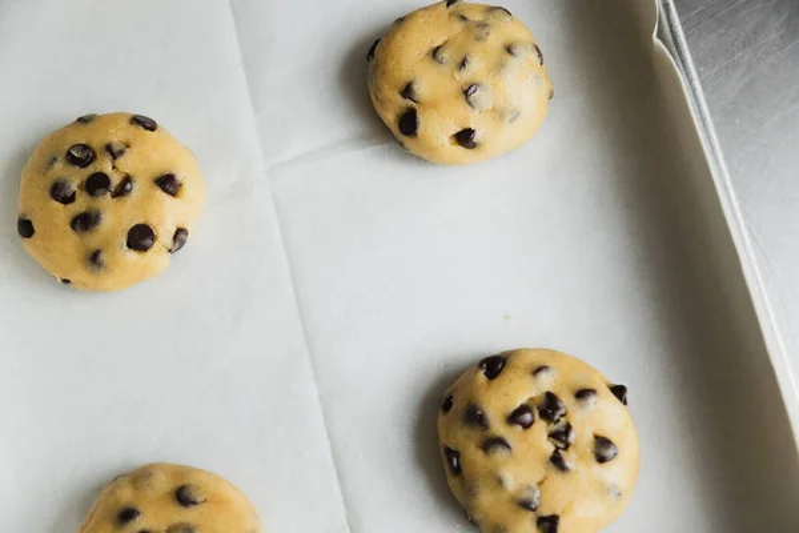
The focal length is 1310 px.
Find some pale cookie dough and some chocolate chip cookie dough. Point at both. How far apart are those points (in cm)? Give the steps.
Pale cookie dough: pixel (108, 201), depth ≈ 38.8 cm
Chocolate chip cookie dough: pixel (537, 443), depth ≈ 37.0 cm
Difference across the image ≈ 14.3 cm
Depth difference = 38.8 - 37.0 = 1.8 cm
Distance = sqrt(difference across the image^2 + depth difference^2) = sqrt(14.3^2 + 1.8^2) = 14.4 cm
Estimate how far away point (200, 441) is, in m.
0.40
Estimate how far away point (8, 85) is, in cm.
42.1
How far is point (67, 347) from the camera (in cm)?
40.4
